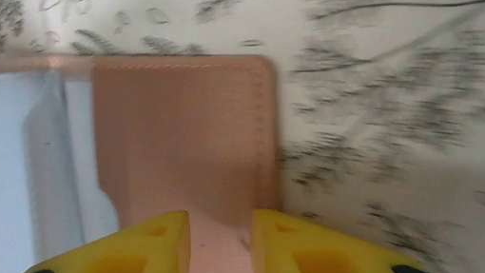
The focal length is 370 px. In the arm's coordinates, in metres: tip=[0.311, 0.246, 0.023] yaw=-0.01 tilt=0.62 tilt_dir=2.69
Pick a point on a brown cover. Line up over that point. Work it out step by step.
Brown cover: at (185, 132)
Where the gripper would land: (236, 214)
Gap right in the image ≈ -0.015 m
Gap up in the image ≈ 0.021 m
Image right, in the arm's axes = (cos(yaw), sin(yaw)) = (cos(-0.01), sin(-0.01)) = (1.000, -0.010)
Image up, in the arm's axes = (-sin(yaw), cos(yaw)) = (0.010, 1.000)
Move = gap right * image right + gap up * image up = -0.015 * (1.000, -0.010) + 0.021 * (0.010, 1.000) = (-0.015, 0.021) m
Goal = tip + move = (0.311, 0.246) + (-0.015, 0.021) = (0.296, 0.267) m
Distance to move = sqrt((-0.015)^2 + 0.021^2) = 0.026 m
Lined up before moving (within 0.02 m)? 0.026 >= 0.02, so no
